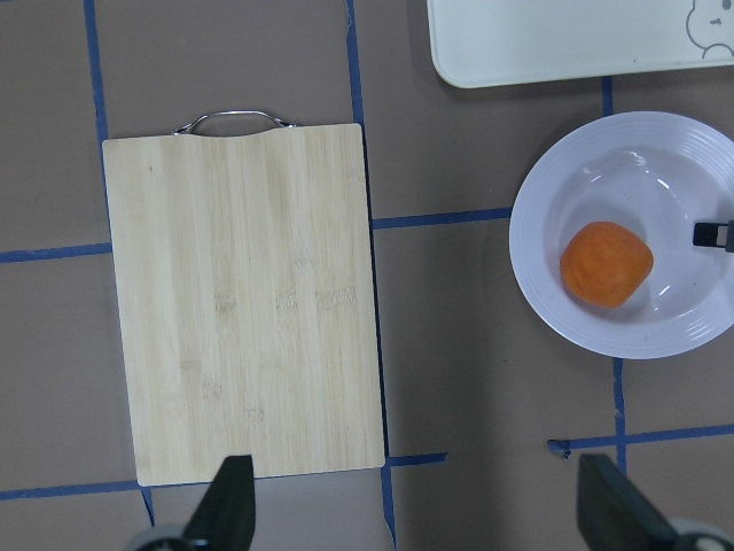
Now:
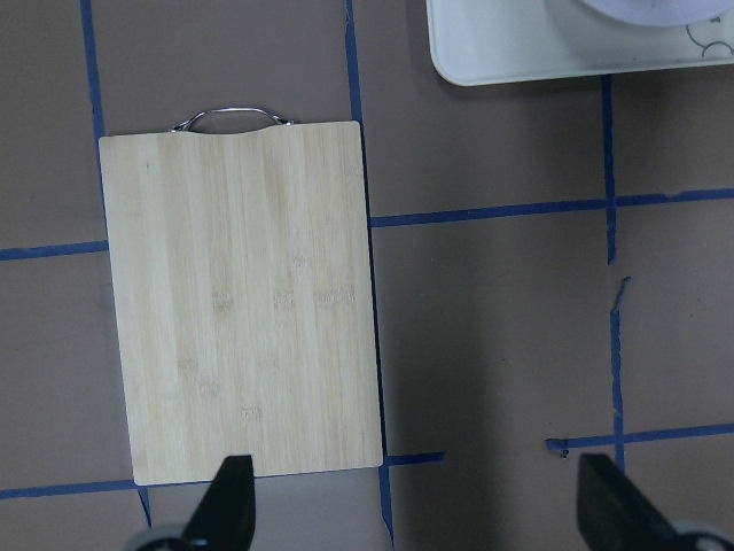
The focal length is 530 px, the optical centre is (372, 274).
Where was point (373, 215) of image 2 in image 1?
[374, 216]
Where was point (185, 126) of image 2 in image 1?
[188, 129]
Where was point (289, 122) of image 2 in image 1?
[291, 124]
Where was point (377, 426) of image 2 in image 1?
[379, 427]
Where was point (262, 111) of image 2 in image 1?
[264, 114]
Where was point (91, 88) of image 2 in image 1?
[94, 92]
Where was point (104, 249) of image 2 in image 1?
[108, 251]
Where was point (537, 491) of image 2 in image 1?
[539, 492]
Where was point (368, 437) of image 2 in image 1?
[370, 438]
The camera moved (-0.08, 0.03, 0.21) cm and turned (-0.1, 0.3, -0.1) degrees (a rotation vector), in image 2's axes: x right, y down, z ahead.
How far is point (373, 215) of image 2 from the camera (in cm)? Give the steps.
Same point in image 1: (374, 216)
Lens distortion: small
With the camera's turn undone = (374, 216) rotated by (0.1, -0.3, 0.1) degrees = (371, 215)
Shift in x = 371 − 373 = -2 px, too small to triangulate
Depth ≈ 51.1 cm
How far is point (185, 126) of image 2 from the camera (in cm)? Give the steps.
Same point in image 1: (188, 129)
Lens distortion: small
With the camera's turn undone = (188, 129) rotated by (0.1, -0.3, 0.1) degrees = (185, 127)
Shift in y = 127 − 126 = 1 px, too small to triangulate
Depth ≈ 49.5 cm
